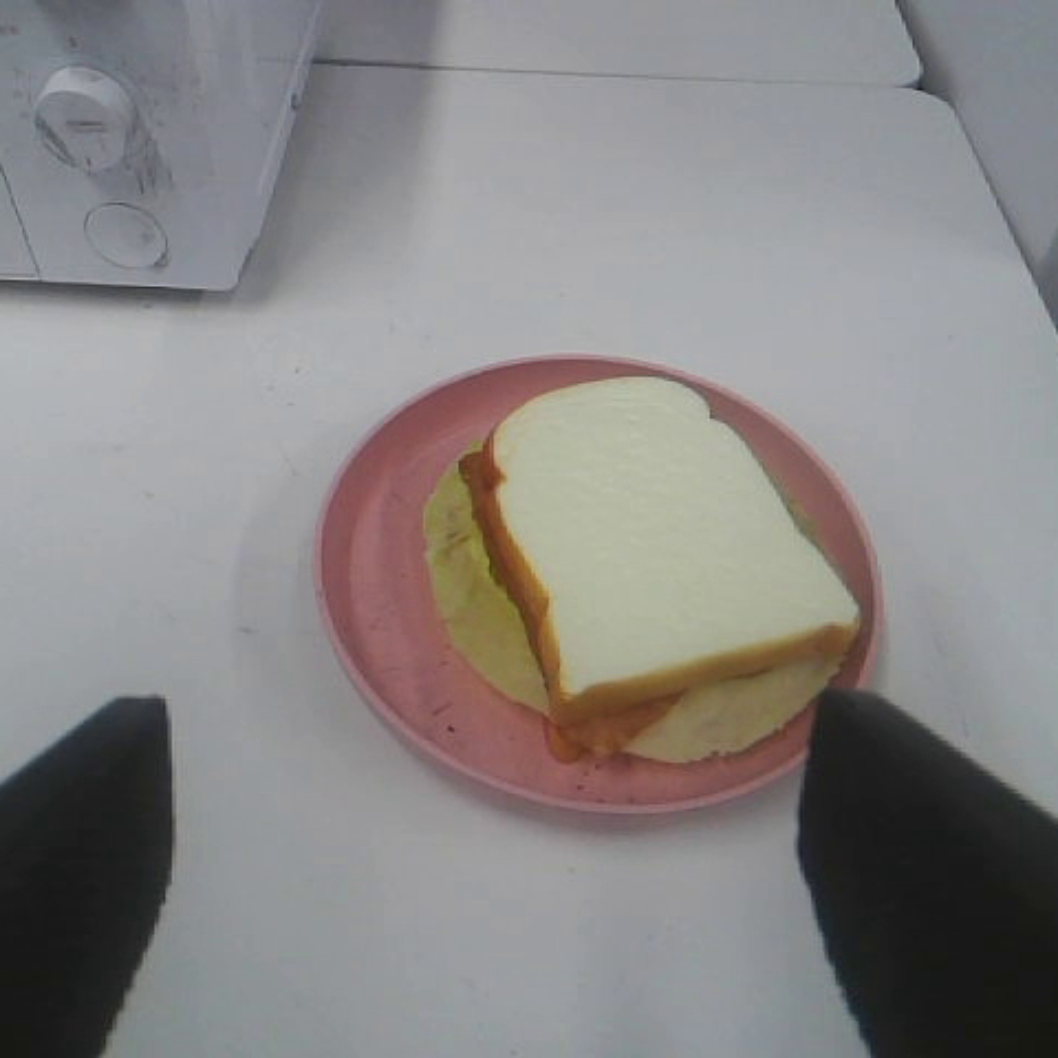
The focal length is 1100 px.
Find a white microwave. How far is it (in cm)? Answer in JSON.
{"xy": [56, 142], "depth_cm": 45.1}
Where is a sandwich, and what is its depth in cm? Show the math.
Pixel: (629, 578)
Opposite edges: (507, 415), (747, 745)
Span in pixels = sqrt((747 - 507)**2 + (745 - 415)**2) = 408 px
Actual span ~ 14.6 cm
Distance = focal length * actual span / span in pixels = 1100 * 14.6 / 408 = 39.4 cm
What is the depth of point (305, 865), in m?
0.36
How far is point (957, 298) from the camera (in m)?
0.56
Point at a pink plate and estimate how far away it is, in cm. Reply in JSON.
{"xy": [397, 655], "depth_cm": 40.0}
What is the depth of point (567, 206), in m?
0.61
